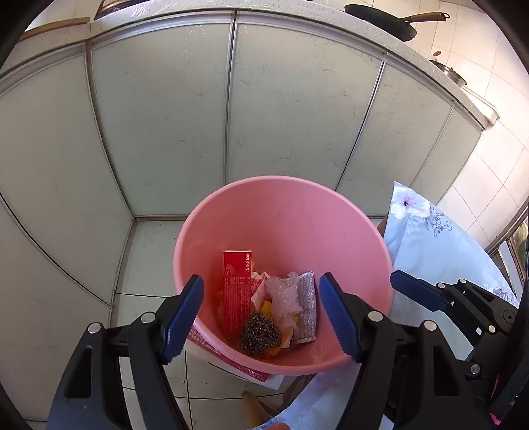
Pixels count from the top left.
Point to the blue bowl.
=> I can't spot any blue bowl.
Where in the image can you see the steel scourer?
=> (260, 338)
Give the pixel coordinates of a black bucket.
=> I don't see a black bucket.
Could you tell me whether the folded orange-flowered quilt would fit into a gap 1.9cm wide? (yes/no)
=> I don't see a folded orange-flowered quilt.
